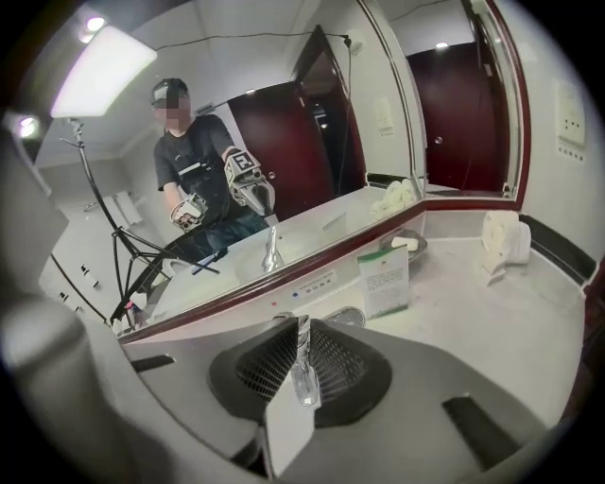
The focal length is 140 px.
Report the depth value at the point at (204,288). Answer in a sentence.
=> Seen from the camera, the point at (204,288) lies at a depth of 52.8 cm.
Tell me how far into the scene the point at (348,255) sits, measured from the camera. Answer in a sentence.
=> The depth at the point at (348,255) is 30.4 cm.
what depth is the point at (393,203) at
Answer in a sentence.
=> From the viewpoint of this photo, the point at (393,203) is 53.4 cm away.
